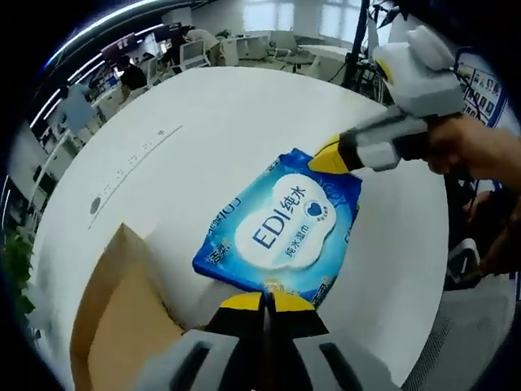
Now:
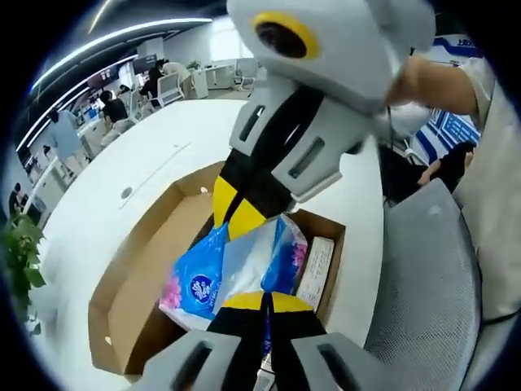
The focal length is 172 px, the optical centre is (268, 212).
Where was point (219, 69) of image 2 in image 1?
[251, 39]
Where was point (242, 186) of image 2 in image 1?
moved
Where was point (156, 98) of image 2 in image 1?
[178, 65]
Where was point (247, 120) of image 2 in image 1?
moved
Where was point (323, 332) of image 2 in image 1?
on the gripper
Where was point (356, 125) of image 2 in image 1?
moved
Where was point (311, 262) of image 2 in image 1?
out of view
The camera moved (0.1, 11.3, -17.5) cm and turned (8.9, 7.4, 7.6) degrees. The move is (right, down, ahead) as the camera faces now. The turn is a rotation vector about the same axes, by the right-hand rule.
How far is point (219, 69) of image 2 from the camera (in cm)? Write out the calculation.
Match in image 1: (251, 39)
Lens distortion: too large to triangulate
Depth by eye ≈ 299.1 cm
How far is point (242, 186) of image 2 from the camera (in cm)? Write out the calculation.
Match in image 1: it moved, so can't triangulate
Depth by eye ≈ 10.9 cm
